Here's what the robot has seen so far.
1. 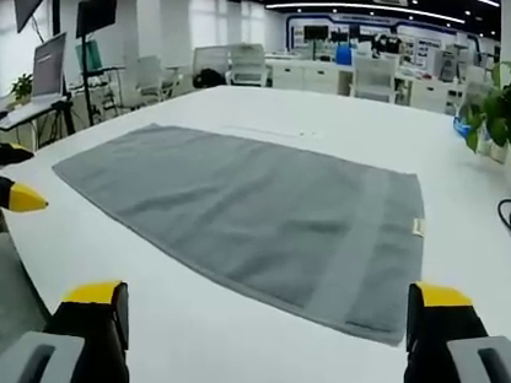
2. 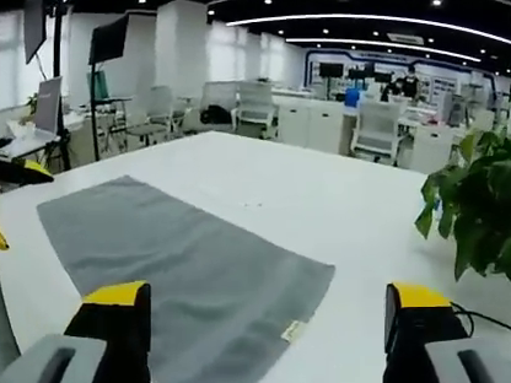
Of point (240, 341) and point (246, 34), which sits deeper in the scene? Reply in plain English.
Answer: Of the two, point (240, 341) and point (246, 34), the farther is point (246, 34).
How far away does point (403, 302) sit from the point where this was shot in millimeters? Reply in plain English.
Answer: Point (403, 302) lies at roughly 85 mm from the camera.
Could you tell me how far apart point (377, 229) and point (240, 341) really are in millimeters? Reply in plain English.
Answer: Going straight from point (377, 229) to point (240, 341) covers 406 mm.
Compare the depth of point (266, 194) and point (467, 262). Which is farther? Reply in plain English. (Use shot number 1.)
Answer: From the camera's viewpoint, the farther of point (266, 194) and point (467, 262) is point (266, 194).
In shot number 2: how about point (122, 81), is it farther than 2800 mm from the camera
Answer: yes
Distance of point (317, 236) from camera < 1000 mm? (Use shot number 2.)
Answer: yes
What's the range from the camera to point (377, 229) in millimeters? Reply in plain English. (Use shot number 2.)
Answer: From the look of it, point (377, 229) is 554 mm from the camera.
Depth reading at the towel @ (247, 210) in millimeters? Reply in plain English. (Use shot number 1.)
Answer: From the look of it, the towel @ (247, 210) is 354 mm from the camera.
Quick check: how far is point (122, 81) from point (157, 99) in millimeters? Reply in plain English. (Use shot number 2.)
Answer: Straight-line distance, point (122, 81) to point (157, 99): 1585 mm.
